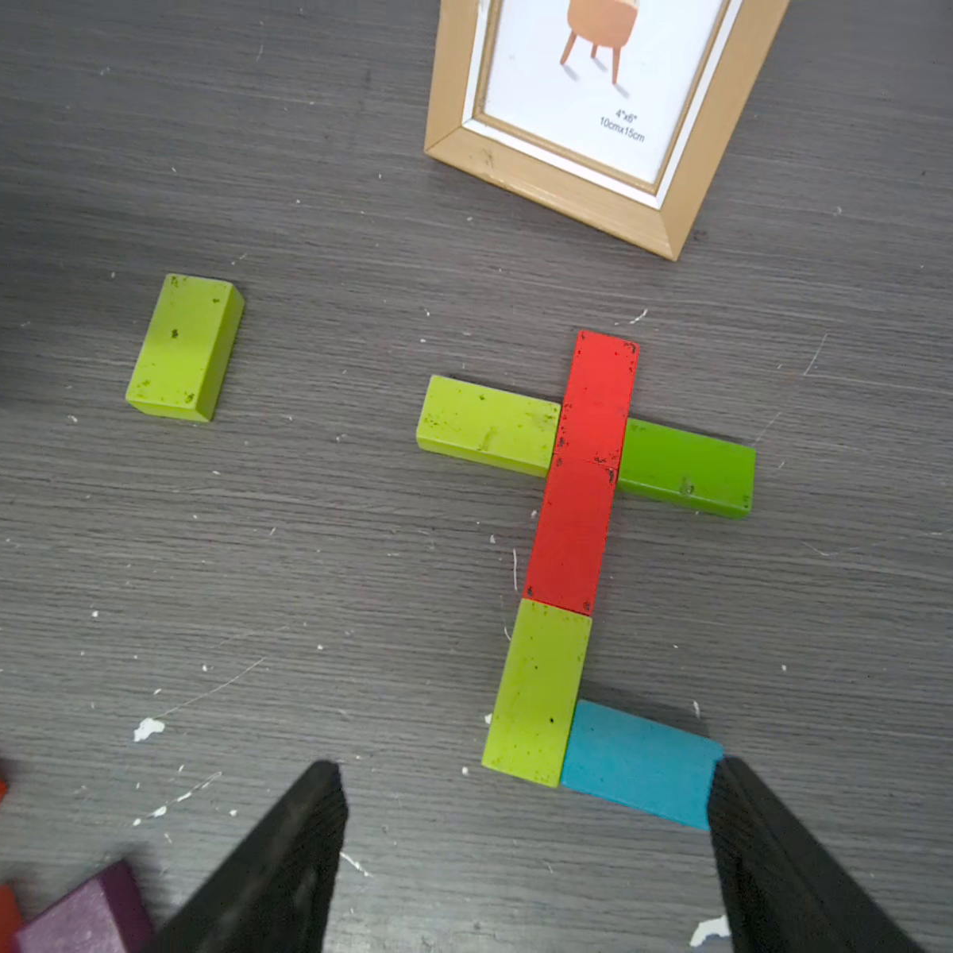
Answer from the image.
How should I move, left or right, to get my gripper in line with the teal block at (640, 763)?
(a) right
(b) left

(a)

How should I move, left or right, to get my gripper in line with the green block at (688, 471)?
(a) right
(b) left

(a)

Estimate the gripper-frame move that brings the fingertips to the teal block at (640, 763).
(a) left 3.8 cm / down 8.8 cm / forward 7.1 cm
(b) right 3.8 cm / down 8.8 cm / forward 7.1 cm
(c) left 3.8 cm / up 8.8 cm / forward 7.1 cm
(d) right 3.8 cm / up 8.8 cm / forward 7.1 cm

(b)

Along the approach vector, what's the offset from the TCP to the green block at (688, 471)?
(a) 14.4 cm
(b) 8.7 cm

(a)

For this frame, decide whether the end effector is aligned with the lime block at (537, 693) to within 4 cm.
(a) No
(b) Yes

(a)

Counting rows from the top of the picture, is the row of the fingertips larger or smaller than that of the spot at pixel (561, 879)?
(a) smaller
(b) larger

(a)

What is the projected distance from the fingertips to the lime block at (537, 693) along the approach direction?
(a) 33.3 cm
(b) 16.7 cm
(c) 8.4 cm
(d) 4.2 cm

(c)

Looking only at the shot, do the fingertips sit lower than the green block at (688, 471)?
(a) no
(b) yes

(b)

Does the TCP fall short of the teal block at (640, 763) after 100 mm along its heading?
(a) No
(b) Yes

(a)

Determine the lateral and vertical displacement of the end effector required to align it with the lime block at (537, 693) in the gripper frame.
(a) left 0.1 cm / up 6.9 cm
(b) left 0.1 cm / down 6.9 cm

(b)

